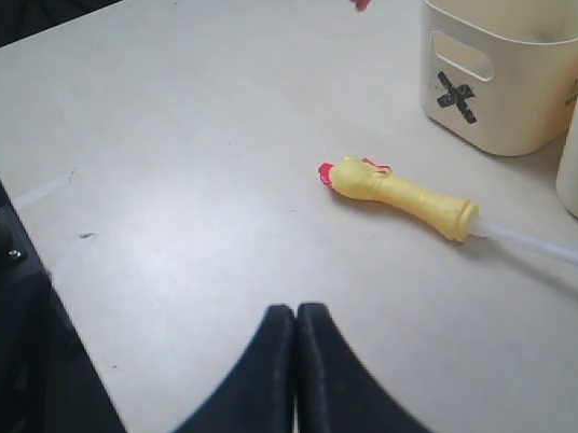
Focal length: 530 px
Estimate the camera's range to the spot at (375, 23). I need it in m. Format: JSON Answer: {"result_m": 0.783}
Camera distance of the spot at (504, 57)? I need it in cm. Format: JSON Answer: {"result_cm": 47.2}
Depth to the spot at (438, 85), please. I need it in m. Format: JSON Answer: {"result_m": 0.571}
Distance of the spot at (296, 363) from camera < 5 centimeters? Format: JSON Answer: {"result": false}
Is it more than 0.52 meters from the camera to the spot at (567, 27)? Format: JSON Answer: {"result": true}
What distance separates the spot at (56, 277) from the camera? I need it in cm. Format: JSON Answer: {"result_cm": 52.8}
